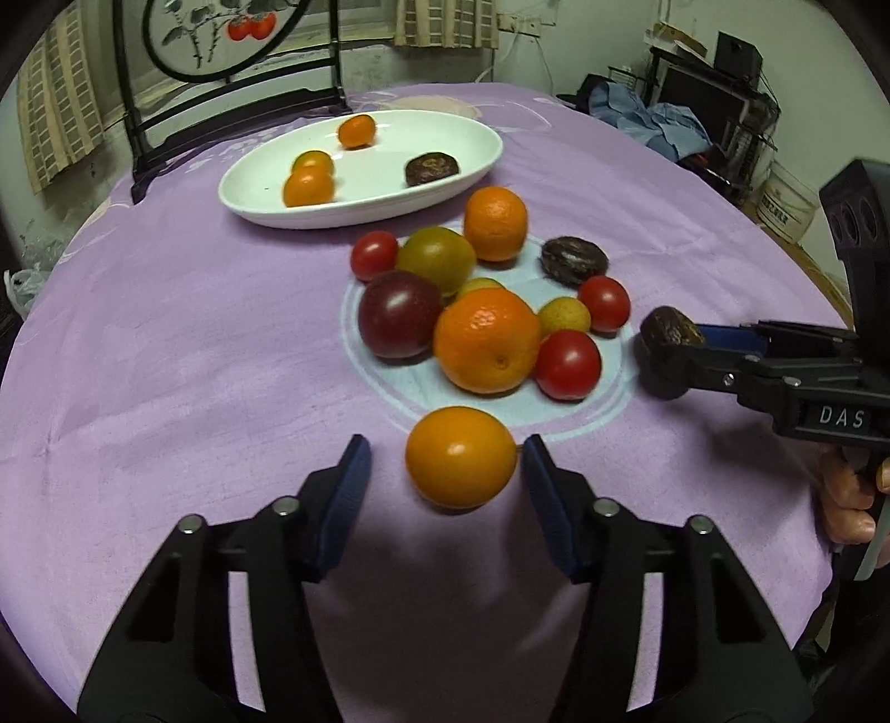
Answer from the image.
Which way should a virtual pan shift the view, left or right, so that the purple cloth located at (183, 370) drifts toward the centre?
left
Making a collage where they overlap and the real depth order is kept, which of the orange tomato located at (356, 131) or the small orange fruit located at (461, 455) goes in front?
the small orange fruit
